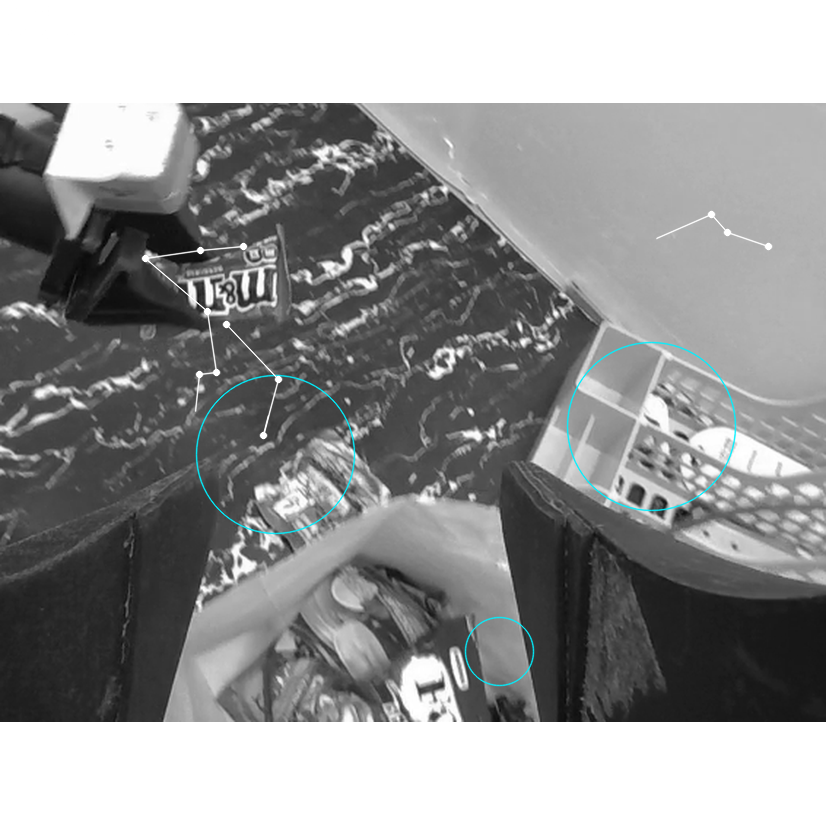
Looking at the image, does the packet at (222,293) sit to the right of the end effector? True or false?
False.
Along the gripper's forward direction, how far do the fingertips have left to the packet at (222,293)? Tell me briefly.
8.2 inches more.
